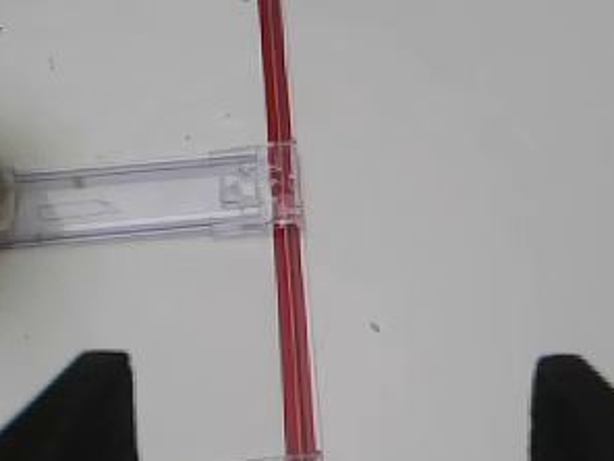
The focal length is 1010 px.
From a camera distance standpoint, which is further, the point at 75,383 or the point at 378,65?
the point at 378,65

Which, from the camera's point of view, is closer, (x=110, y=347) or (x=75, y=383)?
(x=75, y=383)

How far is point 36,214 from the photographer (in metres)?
0.405

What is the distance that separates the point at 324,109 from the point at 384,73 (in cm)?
3.2

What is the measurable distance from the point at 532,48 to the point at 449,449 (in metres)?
0.184

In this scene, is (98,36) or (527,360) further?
(98,36)

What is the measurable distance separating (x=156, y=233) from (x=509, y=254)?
0.136 meters

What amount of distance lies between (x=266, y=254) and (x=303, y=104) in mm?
74

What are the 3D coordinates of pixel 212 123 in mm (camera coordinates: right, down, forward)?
(-40, -45, 424)

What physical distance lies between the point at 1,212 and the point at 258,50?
131 millimetres

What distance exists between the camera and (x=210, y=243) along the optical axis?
0.394 metres

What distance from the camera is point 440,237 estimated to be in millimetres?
390

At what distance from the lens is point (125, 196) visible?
0.408m

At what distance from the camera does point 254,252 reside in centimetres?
39.1

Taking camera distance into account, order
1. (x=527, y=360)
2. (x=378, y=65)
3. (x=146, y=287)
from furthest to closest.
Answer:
(x=378, y=65) → (x=146, y=287) → (x=527, y=360)

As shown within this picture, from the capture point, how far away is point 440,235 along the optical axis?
0.391 meters

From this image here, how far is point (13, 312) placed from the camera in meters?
0.383

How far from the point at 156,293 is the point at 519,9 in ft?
0.676

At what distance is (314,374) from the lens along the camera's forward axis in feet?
1.193

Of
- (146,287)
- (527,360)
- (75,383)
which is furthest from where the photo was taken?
(146,287)

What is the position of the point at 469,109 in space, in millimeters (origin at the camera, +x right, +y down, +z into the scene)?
(68, -51, 421)

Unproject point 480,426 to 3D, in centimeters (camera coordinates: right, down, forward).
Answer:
(5.9, 6.7, 35.1)

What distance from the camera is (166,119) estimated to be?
42.6cm
